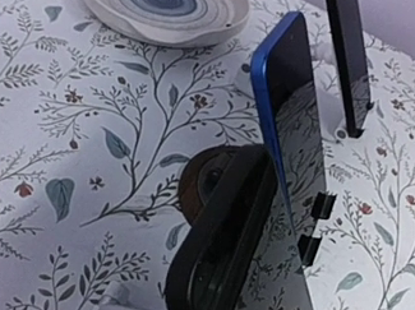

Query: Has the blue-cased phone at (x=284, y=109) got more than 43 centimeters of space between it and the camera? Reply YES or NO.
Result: NO
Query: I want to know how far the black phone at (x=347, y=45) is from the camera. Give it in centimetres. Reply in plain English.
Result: The depth is 32.2 centimeters.
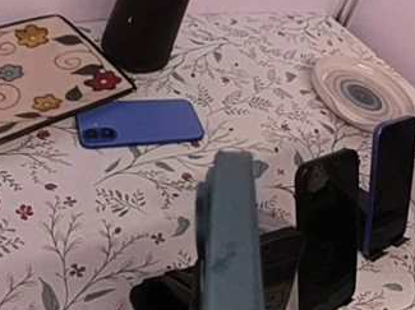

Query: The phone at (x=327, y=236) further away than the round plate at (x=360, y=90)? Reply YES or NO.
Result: NO
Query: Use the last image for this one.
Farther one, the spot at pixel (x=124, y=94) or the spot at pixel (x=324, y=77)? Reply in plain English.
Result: Probably the spot at pixel (x=324, y=77).
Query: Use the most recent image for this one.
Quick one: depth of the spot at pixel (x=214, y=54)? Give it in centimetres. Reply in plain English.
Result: The camera is 65.9 centimeters from the spot at pixel (x=214, y=54).
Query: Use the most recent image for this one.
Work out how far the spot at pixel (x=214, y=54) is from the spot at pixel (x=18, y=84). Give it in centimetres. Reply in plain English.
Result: ~30.0 centimeters
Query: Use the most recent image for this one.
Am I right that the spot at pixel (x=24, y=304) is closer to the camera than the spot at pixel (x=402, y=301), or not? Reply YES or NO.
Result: YES
